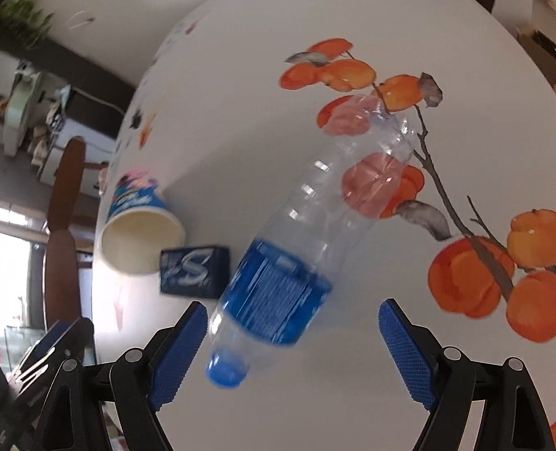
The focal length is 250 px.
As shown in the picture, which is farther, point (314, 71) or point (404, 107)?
point (314, 71)

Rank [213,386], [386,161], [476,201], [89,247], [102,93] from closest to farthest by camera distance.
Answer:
[476,201] → [386,161] → [213,386] → [102,93] → [89,247]

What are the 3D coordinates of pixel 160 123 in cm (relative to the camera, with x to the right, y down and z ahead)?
(-21.3, -18.6, 39.1)

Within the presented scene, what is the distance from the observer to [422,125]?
17.2 centimetres

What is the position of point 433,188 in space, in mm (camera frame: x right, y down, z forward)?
(115, -29, 159)

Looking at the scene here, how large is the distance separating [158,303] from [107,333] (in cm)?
20.3

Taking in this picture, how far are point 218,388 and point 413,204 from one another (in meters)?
0.24

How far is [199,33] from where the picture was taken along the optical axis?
462 mm

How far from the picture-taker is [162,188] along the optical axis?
0.33 metres

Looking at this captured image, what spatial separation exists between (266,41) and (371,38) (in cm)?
16.3

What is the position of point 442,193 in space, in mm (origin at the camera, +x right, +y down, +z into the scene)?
(120, -25, 155)

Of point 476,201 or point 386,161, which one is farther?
point 386,161

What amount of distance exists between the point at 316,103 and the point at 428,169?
0.417ft

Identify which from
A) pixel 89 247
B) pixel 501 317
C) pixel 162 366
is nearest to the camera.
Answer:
pixel 162 366

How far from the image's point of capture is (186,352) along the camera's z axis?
0.286ft

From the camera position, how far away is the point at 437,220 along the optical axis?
0.15 meters

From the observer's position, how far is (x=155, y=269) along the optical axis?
27.0 cm

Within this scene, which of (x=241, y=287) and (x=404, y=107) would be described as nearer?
(x=241, y=287)

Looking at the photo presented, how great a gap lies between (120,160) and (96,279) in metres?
0.25

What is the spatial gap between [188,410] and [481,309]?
0.31 metres

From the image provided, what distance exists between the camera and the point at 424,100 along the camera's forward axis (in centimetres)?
17.5

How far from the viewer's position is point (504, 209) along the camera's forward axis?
0.13m

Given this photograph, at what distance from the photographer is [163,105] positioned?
40.8 centimetres
